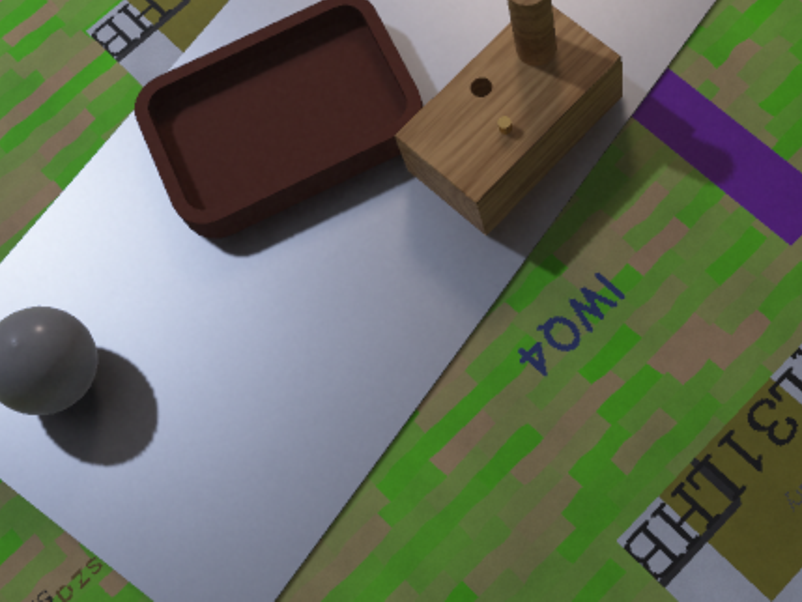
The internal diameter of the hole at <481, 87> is 0.4 in.
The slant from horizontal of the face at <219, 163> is 0°.
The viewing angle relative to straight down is 22°.
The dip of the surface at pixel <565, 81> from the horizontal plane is 0°.
